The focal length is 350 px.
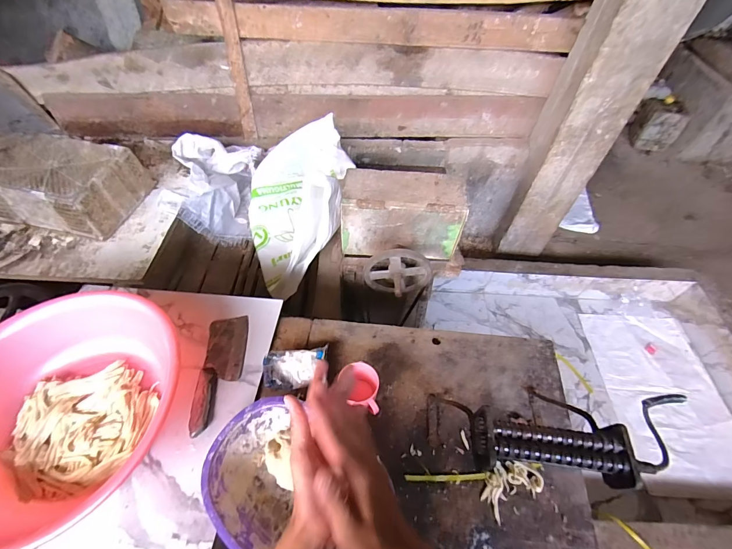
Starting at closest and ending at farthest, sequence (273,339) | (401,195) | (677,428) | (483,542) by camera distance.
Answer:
(483,542)
(273,339)
(401,195)
(677,428)

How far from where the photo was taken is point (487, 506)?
0.586 meters

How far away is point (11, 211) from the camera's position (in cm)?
122.2

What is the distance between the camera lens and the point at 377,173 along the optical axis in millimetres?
1024

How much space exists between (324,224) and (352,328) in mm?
452

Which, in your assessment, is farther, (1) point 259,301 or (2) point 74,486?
(1) point 259,301

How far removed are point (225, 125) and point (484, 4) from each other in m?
1.188

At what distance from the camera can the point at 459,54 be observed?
56.12 inches

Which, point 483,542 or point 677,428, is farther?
point 677,428

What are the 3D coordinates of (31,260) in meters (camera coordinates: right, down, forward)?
(-1.109, -0.045, 1.159)

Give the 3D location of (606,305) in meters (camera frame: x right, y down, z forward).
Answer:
(1.248, 0.159, 1.819)

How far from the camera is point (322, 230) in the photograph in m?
1.126

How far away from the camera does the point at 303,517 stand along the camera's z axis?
319 mm

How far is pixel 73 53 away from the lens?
145.2 cm

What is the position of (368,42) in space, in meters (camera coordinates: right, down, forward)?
(0.008, -0.920, 1.385)

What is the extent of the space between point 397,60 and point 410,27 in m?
0.123

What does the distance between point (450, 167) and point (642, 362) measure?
132.6cm

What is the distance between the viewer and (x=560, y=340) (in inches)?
68.49

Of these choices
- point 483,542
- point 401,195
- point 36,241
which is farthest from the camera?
point 36,241

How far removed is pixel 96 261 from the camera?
1.176 meters

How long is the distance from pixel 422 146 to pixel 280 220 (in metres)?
0.813

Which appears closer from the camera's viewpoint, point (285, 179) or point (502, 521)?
point (502, 521)

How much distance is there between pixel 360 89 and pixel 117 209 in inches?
42.53
